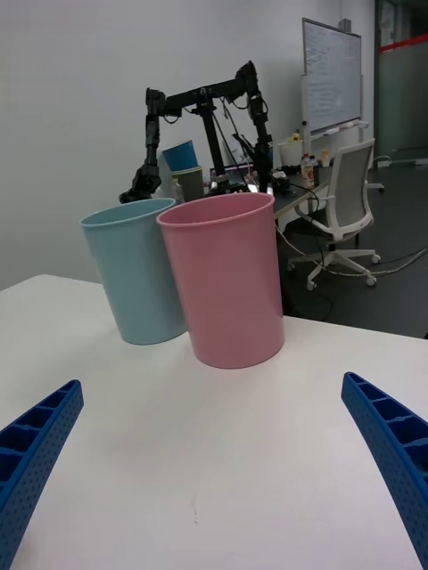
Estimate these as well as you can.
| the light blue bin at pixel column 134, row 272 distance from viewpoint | 0.55 meters |
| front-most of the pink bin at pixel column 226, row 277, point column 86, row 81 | the pink bin at pixel column 226, row 277 |
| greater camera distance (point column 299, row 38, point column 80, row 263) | point column 299, row 38 |
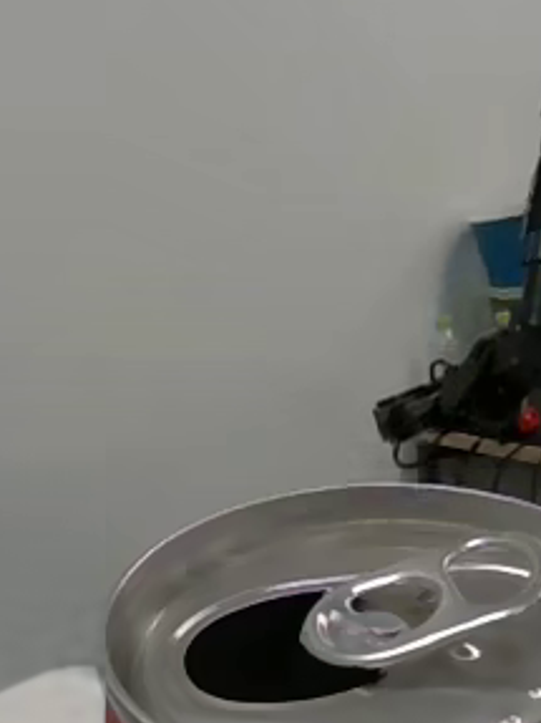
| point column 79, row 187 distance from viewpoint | 1.41 meters |
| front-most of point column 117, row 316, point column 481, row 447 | point column 117, row 316 |
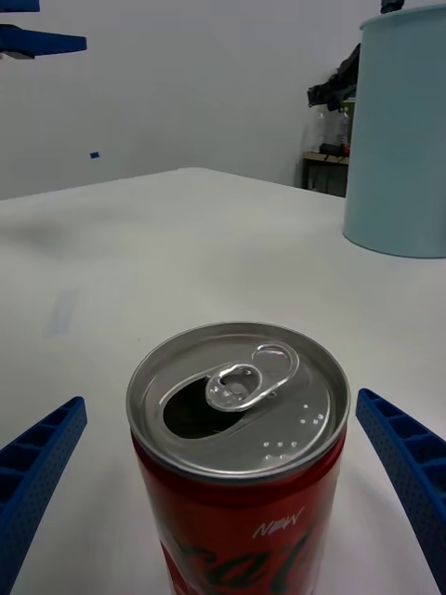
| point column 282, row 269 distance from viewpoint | 0.38 meters |
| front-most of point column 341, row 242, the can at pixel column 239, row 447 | the can at pixel column 239, row 447 |
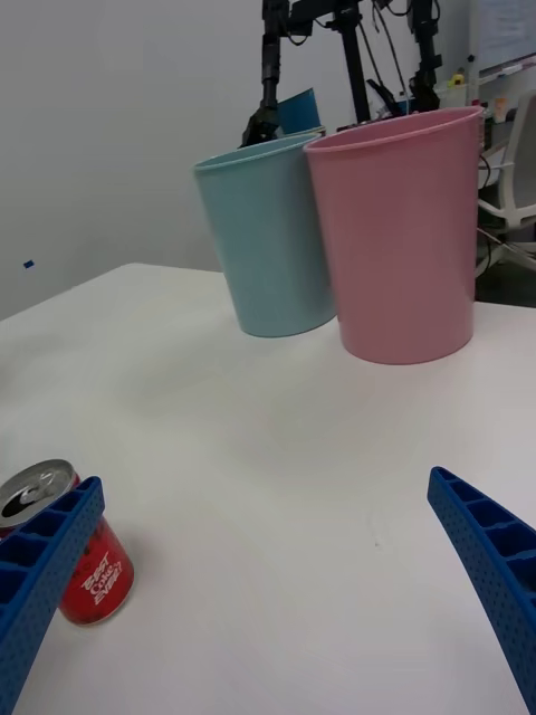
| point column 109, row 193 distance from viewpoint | 1.54 meters |
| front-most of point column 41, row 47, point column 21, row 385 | point column 21, row 385 |
